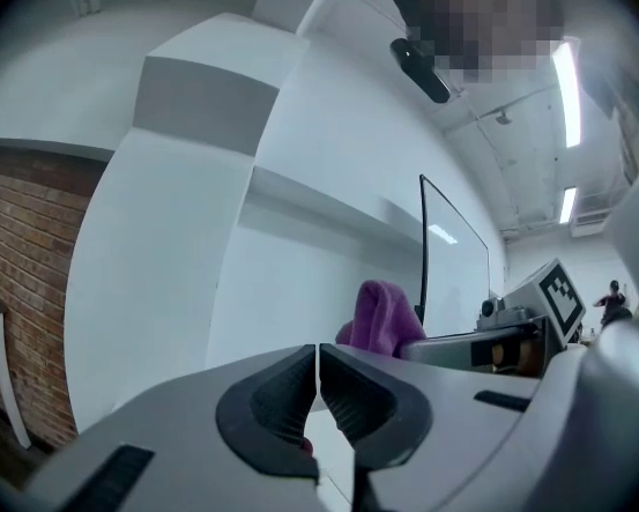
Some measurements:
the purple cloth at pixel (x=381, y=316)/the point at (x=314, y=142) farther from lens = point at (x=314, y=142)
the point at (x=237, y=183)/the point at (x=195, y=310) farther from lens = point at (x=237, y=183)
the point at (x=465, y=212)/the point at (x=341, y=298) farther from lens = point at (x=465, y=212)
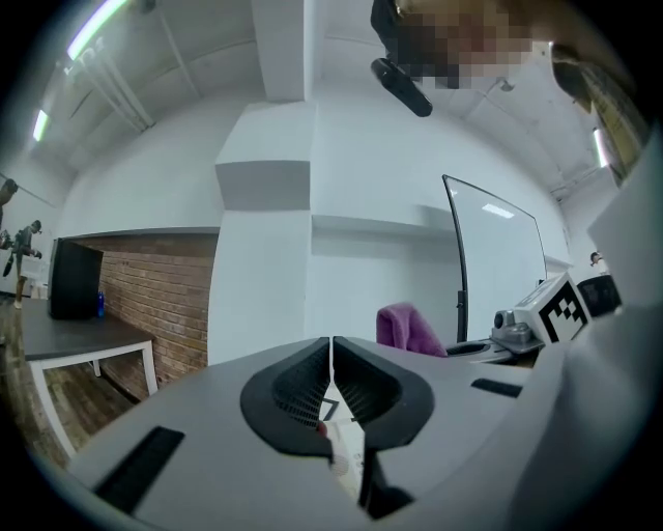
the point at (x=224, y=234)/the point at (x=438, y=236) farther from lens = point at (x=438, y=236)
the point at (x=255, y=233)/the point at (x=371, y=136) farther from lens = point at (x=371, y=136)
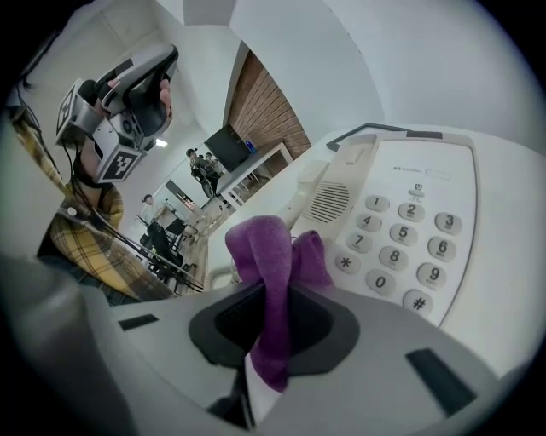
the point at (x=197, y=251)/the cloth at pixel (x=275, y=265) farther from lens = point at (x=197, y=251)
